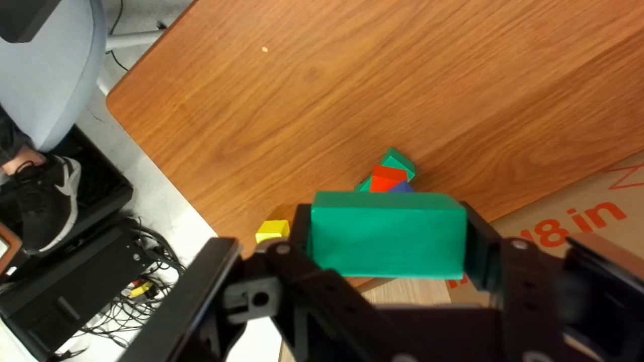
<question>Determine the distance from the surface at x=305, y=110 to the surface at x=149, y=206. Reply in plain English.</question>
<answer>Looks like 133.2 centimetres.</answer>
<question>Determine the distance from the surface at x=346, y=93 to the surface at x=494, y=24. Reply in plain English.</question>
<answer>Looks like 13.6 centimetres.</answer>
<question>Determine the distance from the surface at x=318, y=148 to the surface at x=588, y=277. Reply in plain English.</question>
<answer>Looks like 29.0 centimetres.</answer>
